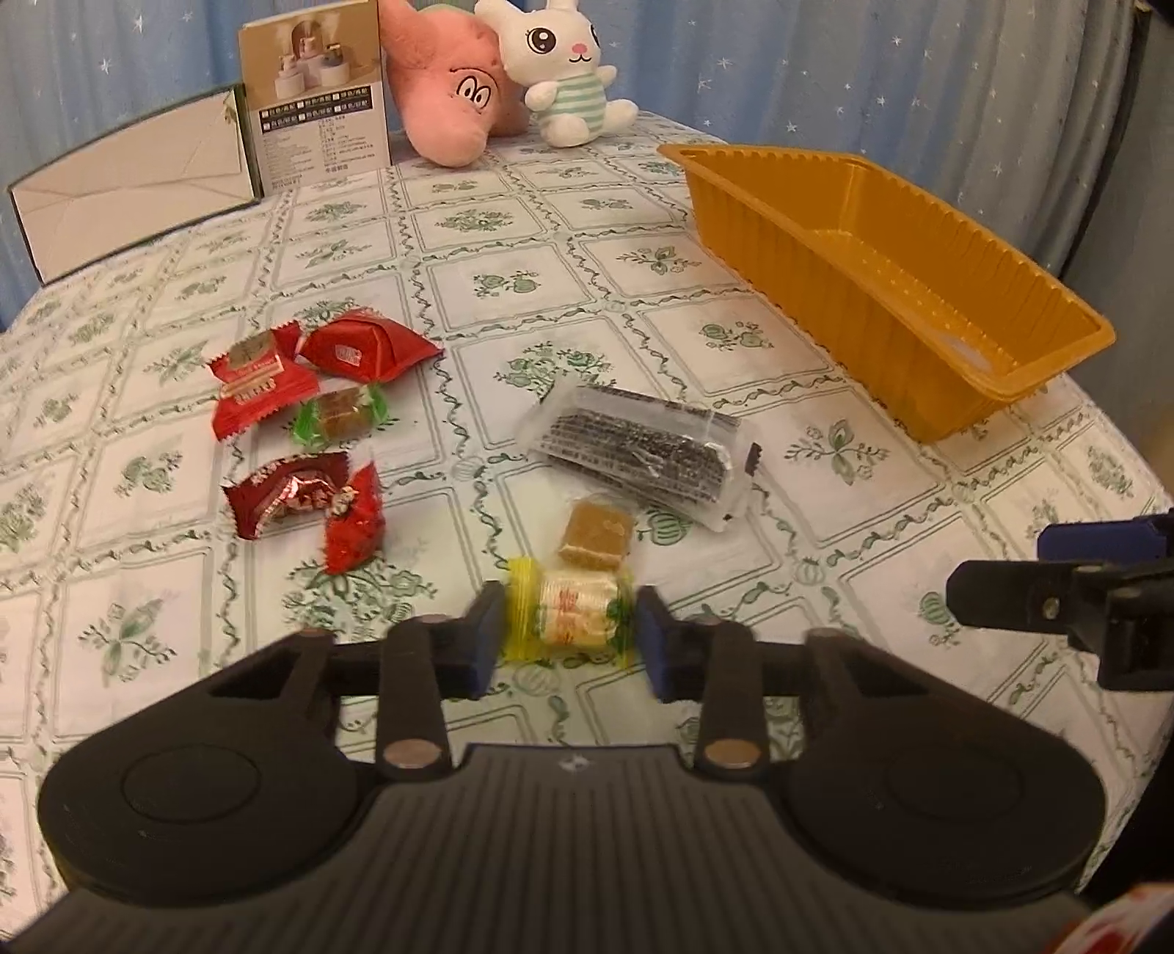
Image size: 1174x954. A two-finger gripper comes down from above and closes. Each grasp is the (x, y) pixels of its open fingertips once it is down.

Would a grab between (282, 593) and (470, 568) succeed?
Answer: No

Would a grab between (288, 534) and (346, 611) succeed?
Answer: No

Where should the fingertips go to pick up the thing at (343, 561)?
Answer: [[291, 607], [432, 468]]

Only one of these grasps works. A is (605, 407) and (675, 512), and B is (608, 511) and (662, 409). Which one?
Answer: B

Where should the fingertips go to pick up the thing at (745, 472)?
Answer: [[606, 545], [663, 390]]

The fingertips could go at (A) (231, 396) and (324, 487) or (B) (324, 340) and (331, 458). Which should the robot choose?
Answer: B

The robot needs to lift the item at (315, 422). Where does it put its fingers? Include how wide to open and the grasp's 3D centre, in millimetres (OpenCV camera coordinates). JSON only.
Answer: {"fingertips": [[269, 450], [291, 345]], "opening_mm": 74, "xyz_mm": [-132, -33, 223]}

